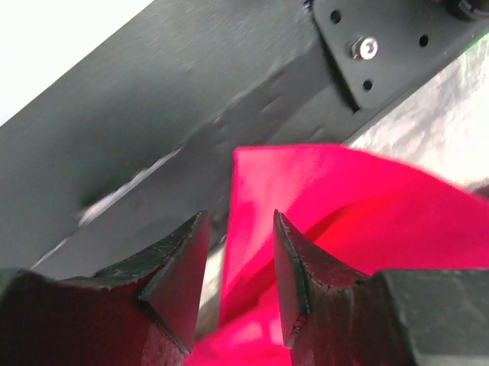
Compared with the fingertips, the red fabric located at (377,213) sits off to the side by 3.0 in to the right.
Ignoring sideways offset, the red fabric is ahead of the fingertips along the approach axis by 0.5 in.
